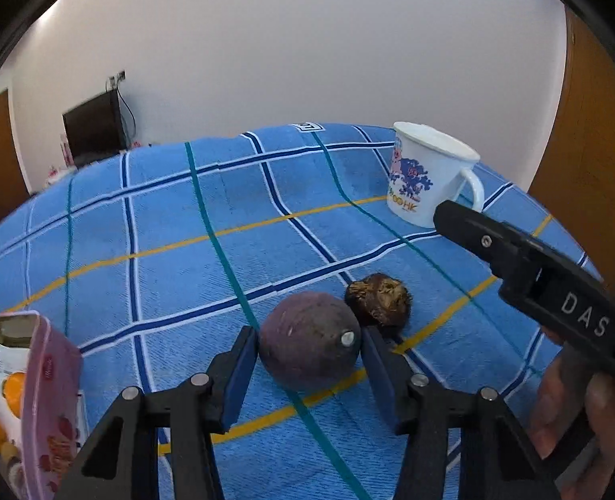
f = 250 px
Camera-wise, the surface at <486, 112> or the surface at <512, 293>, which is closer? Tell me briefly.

the surface at <512, 293>

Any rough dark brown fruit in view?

Yes

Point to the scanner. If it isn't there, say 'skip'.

skip

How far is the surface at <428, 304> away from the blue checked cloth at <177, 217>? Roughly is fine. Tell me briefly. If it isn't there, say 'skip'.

Around 0.23 metres, point to point.

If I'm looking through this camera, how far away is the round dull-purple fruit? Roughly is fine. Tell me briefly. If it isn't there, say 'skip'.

The round dull-purple fruit sits about 0.10 metres away.

